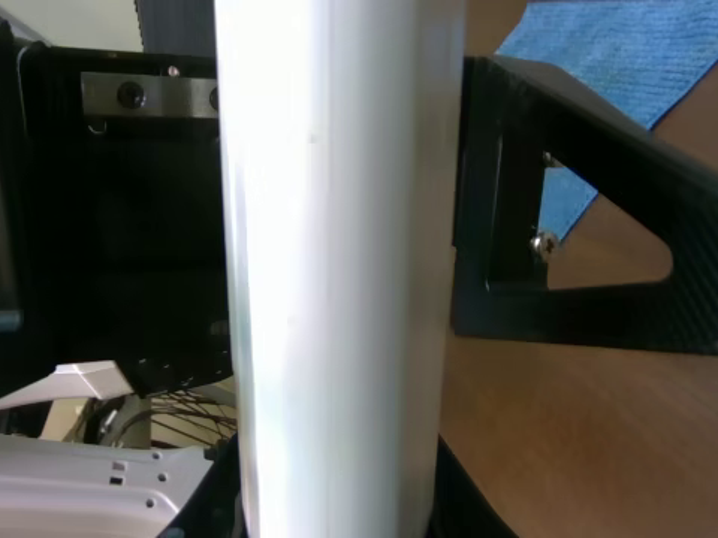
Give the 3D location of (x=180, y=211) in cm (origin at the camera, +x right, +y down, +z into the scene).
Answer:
(-4.0, -1.3, 10.7)

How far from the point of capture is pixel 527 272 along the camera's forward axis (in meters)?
0.118

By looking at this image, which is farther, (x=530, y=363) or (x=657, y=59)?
(x=657, y=59)

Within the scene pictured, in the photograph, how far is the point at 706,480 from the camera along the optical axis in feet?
0.959

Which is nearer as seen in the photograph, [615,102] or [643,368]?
[643,368]

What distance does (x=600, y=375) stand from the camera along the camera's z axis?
1.193 feet

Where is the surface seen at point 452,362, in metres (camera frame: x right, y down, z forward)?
(0.088, 0.089, 0.469)

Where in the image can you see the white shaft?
(335,269)

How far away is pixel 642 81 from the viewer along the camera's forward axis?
46.0cm

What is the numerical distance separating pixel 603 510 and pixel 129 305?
0.332 m

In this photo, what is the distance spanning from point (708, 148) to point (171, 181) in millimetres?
426

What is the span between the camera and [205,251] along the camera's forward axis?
4.40 inches

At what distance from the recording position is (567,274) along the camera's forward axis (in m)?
0.426

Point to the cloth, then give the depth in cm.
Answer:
[634,47], 48.7 cm

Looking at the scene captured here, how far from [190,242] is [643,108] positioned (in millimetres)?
463

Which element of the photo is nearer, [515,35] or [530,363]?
[530,363]

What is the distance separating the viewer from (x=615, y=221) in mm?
416

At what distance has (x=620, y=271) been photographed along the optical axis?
393mm

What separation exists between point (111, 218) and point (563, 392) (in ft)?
1.181
